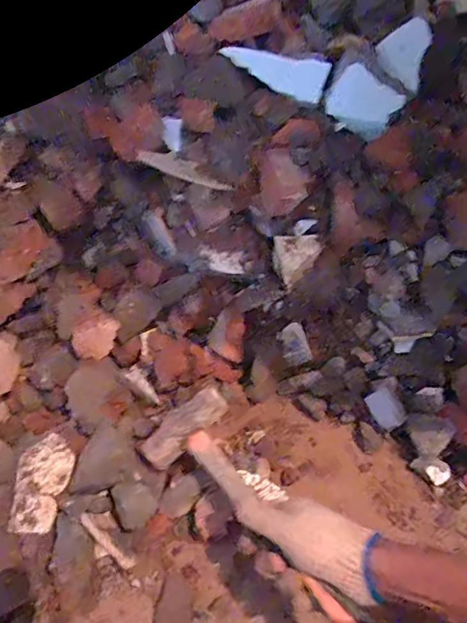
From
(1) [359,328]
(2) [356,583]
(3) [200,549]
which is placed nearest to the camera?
(2) [356,583]

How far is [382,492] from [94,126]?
0.658 meters

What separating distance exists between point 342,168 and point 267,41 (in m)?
0.220

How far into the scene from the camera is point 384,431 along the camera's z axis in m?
0.668

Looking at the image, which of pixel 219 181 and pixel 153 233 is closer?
pixel 219 181

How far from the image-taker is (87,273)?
733mm

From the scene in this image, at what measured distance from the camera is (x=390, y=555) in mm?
422

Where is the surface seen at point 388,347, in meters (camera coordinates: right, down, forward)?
(0.237, 0.055, 0.701)

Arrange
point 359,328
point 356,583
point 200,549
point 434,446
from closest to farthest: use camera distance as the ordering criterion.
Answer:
point 356,583 → point 200,549 → point 434,446 → point 359,328

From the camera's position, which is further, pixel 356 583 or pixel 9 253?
pixel 9 253

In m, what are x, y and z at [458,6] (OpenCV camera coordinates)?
(0.333, -0.451, 0.680)

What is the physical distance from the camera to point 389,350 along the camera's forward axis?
27.62 inches

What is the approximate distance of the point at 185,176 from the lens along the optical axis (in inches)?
25.75

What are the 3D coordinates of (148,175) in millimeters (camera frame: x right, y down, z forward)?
(-131, -210, 709)

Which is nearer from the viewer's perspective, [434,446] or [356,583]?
[356,583]

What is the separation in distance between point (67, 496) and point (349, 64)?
69.2cm

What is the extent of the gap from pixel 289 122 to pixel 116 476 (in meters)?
0.539

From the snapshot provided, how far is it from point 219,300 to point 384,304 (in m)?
0.254

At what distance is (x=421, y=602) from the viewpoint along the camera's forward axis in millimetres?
403

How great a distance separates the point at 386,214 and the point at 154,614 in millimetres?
597

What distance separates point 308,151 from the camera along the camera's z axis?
0.659 metres

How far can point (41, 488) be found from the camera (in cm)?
56.6

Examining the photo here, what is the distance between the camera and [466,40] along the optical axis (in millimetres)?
690
